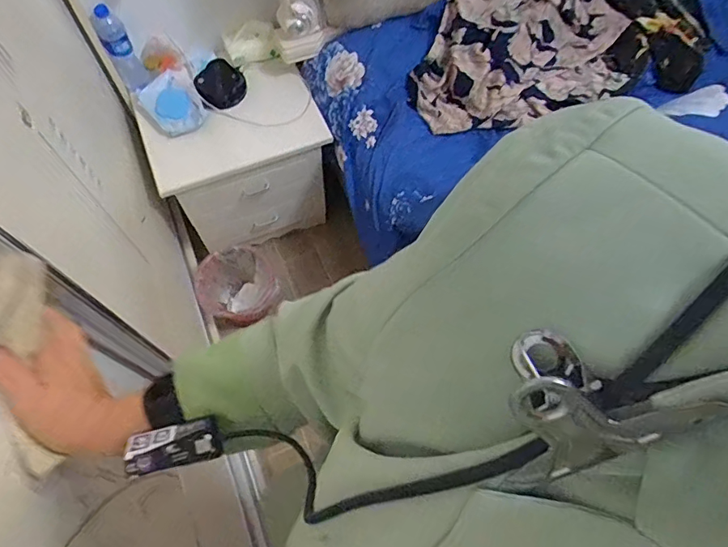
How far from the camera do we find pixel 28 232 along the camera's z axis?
0.570 meters

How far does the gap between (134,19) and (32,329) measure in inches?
43.85

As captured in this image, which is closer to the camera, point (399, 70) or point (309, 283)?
point (399, 70)

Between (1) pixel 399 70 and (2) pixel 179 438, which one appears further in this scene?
(1) pixel 399 70

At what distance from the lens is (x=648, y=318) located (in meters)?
0.152

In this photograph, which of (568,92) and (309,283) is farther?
(309,283)

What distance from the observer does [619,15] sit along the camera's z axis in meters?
1.302

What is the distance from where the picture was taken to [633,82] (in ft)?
4.168

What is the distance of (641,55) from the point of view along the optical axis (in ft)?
4.135

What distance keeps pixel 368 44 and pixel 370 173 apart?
1.142ft

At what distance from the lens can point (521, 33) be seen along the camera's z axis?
1.255m

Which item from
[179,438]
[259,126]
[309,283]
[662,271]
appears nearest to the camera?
[662,271]

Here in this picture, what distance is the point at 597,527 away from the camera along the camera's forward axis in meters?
0.153

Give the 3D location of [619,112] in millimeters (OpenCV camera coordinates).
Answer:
(94, -59, 183)

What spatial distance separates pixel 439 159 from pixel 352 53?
0.370 m

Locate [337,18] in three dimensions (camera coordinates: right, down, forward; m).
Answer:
(-0.070, -0.668, 1.268)

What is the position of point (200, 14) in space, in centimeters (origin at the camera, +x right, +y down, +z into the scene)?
(-42.4, -67.0, 124.3)

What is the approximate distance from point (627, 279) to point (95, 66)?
1338 mm

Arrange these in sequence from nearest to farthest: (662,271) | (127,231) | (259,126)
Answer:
(662,271), (127,231), (259,126)

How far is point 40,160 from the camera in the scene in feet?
1.976

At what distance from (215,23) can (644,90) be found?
1123 millimetres

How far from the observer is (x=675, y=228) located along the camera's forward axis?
15.7 centimetres

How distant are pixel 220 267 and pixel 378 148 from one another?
60.5 cm
